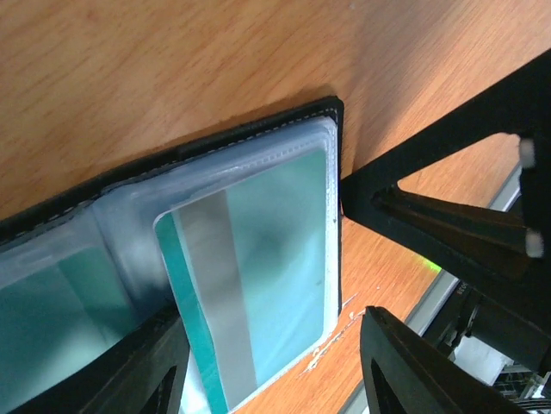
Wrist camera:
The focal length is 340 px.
<question>What's the z-distance of pixel x=411, y=39 from the camera?
A: 6.1 cm
B: 4.3 cm
C: 12.7 cm
D: 8.8 cm</question>
<answer>C</answer>
<question>For this image, determine the depth of pixel x=448, y=311.
A: 50.0 cm
B: 27.1 cm
C: 92.3 cm</question>
<answer>B</answer>
<question>Estimate the distance between the camera and pixel x=154, y=159.
A: 8.0 cm
B: 24.3 cm
C: 14.0 cm
D: 42.3 cm</question>
<answer>A</answer>
